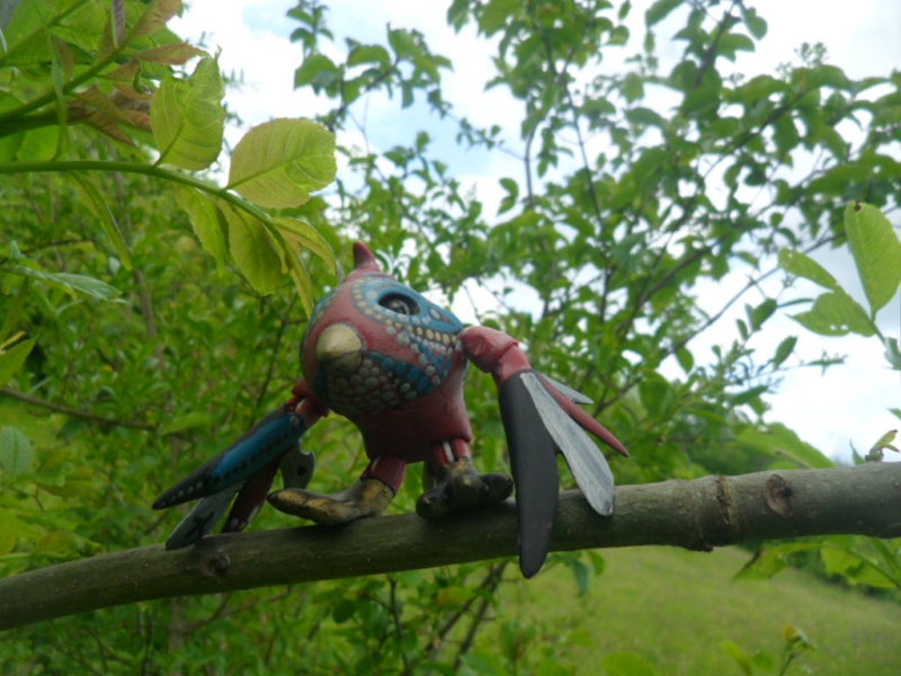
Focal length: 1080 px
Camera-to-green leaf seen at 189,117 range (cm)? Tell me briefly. Somewhere near 29.0cm.
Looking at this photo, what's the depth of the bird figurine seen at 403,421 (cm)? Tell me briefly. Depth: 36.9cm.
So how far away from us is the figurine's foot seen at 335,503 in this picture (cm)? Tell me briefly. Maybe 34.8cm.
